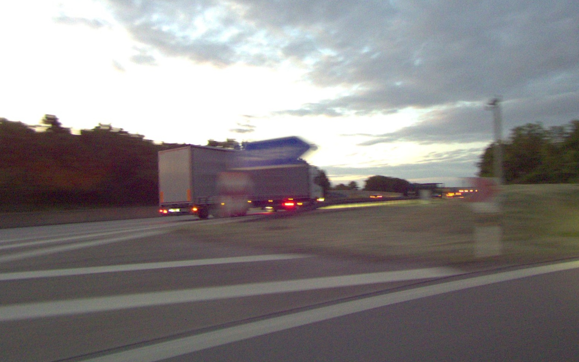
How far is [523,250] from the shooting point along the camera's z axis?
8.53 metres

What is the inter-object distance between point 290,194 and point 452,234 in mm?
17470

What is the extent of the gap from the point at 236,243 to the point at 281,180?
60.3 feet

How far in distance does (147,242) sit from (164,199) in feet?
28.7

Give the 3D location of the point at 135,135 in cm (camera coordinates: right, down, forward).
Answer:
(-2989, -847, 7006)

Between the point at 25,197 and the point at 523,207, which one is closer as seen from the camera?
the point at 523,207

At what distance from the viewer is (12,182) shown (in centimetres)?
4606

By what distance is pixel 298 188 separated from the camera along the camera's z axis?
95.6 ft

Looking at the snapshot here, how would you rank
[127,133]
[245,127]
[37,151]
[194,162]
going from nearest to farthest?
[245,127] → [194,162] → [37,151] → [127,133]

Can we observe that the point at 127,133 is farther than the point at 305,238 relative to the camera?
Yes

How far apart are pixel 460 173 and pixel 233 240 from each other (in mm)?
5721

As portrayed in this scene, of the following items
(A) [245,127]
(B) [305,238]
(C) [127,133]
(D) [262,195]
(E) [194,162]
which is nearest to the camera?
(B) [305,238]

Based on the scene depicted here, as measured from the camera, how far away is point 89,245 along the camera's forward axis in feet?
28.1

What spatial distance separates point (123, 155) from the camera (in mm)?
59264

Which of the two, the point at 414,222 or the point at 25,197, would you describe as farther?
the point at 25,197

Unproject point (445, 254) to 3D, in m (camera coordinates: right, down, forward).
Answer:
(3.33, 1.51, 7.84)

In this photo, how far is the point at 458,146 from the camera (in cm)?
802

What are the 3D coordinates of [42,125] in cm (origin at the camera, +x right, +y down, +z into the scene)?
(-3512, -757, 5105)

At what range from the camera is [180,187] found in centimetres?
1838

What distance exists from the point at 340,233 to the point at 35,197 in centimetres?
5092

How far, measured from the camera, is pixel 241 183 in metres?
10.3

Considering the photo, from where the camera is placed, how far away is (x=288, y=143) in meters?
11.5

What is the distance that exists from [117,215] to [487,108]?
114 ft
